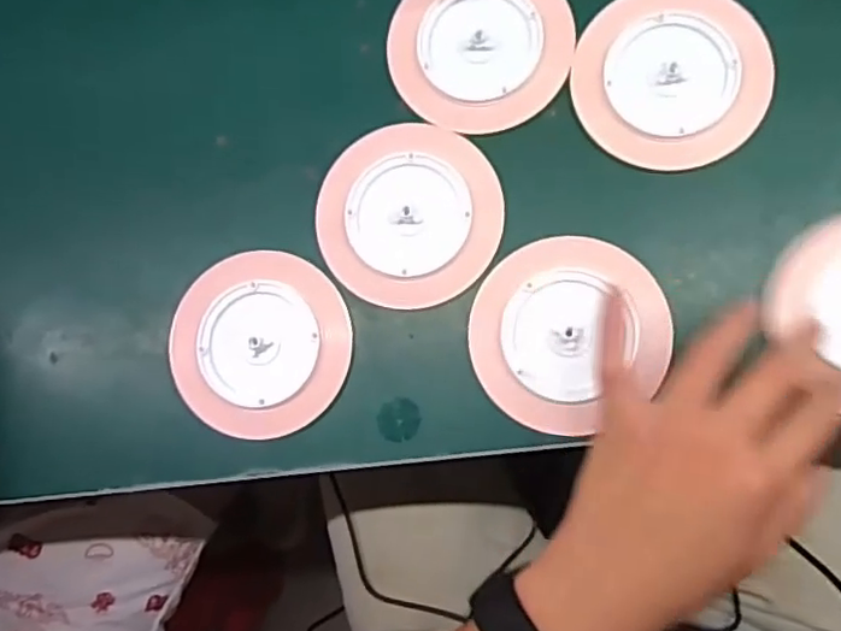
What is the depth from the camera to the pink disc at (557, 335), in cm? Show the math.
Edges: (467, 335), (673, 335)
Real size parallel to the image plane ≈ 10.6 cm
Size in the image = 673 - 467 = 206 px
Focal length ≈ 760 px
Distance from the camera = focal length * real size / size in the image = 760 * 10.6 / 206 = 39.1 cm
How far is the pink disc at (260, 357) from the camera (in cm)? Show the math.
Edges: (259, 250), (259, 441)
Real size parallel to the image plane ≈ 10.5 cm
Size in the image = 441 - 250 = 191 px
Distance from the camera = focal length * real size / size in the image = 760 * 10.5 / 191 = 41.8 cm
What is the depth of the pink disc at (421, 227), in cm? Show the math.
Edges: (315, 215), (504, 215)
Real size parallel to the image plane ≈ 10.3 cm
Size in the image = 504 - 315 = 189 px
Distance from the camera = focal length * real size / size in the image = 760 * 10.3 / 189 = 41.4 cm
